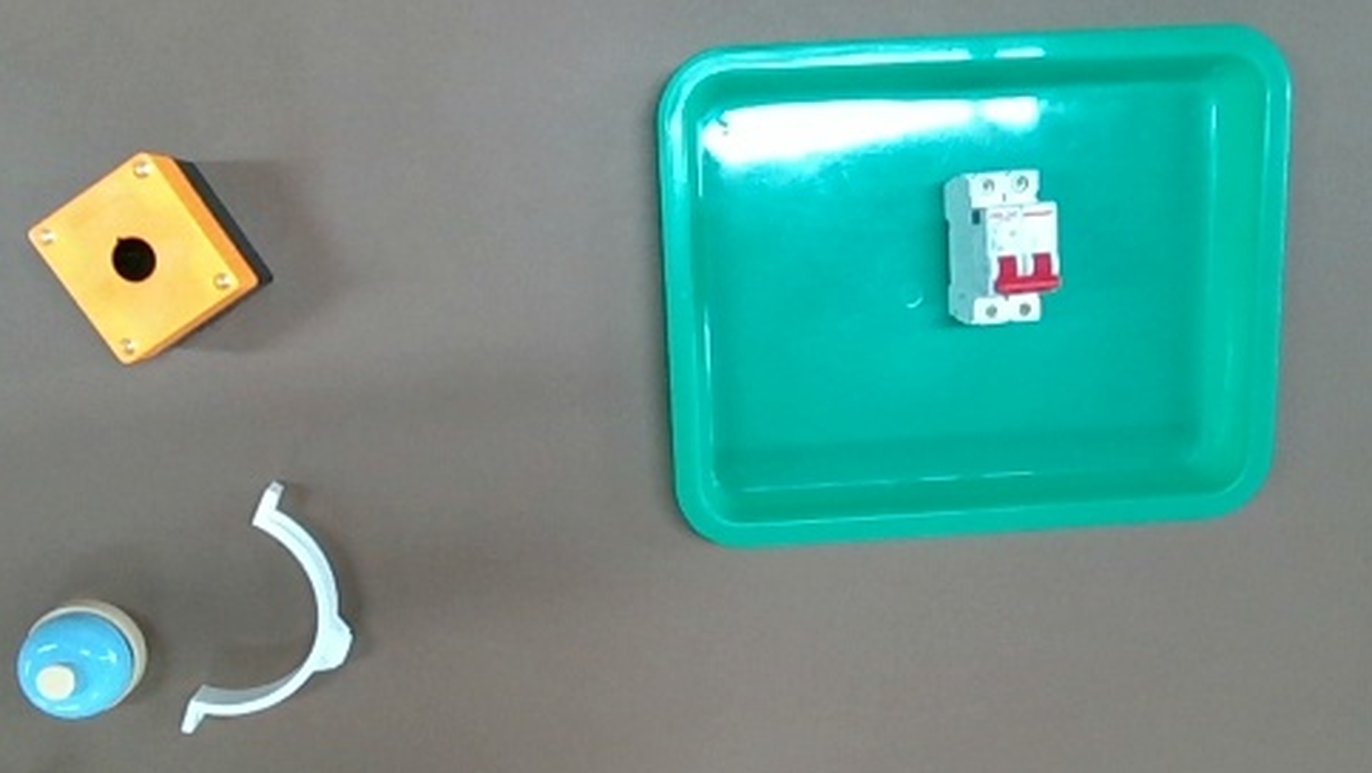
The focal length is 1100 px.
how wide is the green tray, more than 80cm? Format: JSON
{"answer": false}
